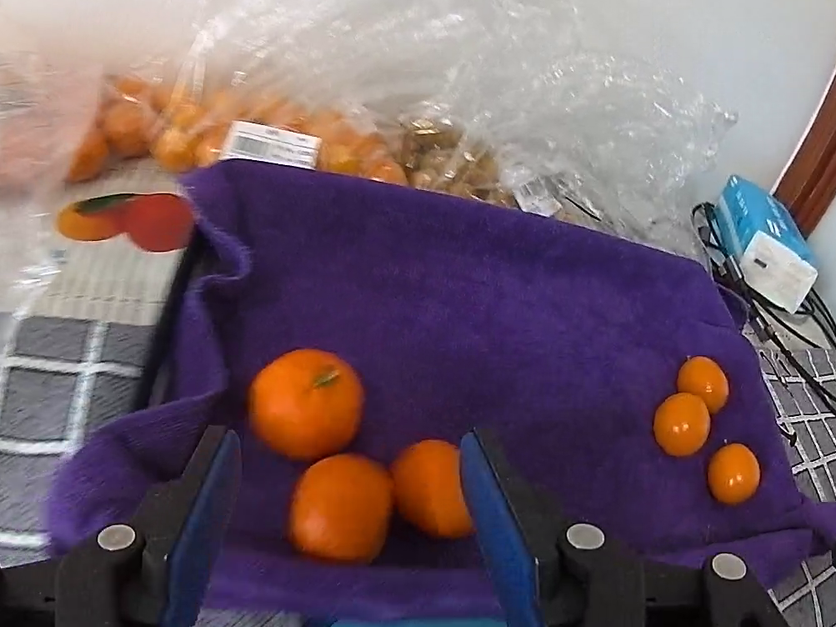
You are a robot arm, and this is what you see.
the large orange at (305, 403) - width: 1.6 inches
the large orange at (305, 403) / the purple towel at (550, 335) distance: 6.2 inches
